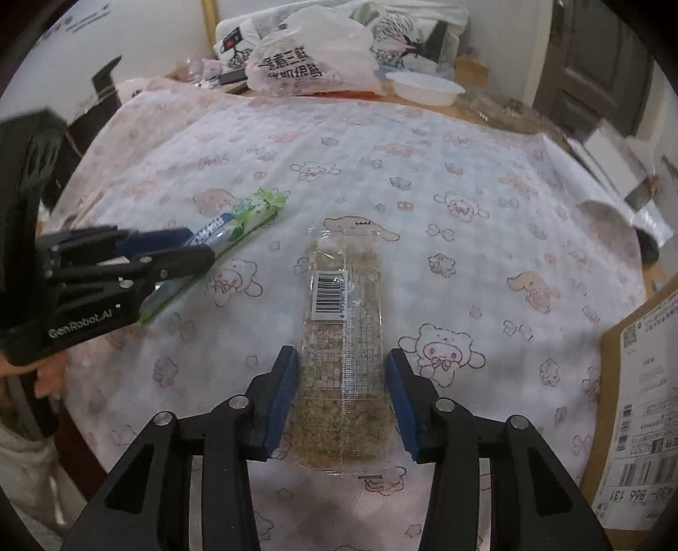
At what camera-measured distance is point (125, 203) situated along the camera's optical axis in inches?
8.91

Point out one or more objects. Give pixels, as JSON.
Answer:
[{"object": "flat clear-wrapped grain bar", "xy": [344, 339]}]

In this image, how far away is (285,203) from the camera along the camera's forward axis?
0.20m

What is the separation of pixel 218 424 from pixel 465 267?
16.4 centimetres

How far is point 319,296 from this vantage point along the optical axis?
144 millimetres

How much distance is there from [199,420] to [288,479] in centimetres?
6.0

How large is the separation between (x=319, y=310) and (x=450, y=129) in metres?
0.31

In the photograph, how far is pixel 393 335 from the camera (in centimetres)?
13.8

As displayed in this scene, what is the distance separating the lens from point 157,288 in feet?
0.47

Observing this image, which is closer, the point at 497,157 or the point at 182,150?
the point at 497,157

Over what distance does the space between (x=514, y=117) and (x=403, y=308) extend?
39.5 centimetres

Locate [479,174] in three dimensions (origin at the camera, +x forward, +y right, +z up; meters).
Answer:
(0.219, 0.144, 0.116)

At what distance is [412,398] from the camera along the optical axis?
0.08 metres

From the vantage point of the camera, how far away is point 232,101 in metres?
0.37

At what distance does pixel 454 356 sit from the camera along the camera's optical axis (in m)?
0.13

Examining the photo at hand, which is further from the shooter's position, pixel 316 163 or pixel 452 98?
pixel 452 98

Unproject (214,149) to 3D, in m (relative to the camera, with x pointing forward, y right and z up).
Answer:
(0.266, -0.154, 0.174)

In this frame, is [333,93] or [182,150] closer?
[182,150]
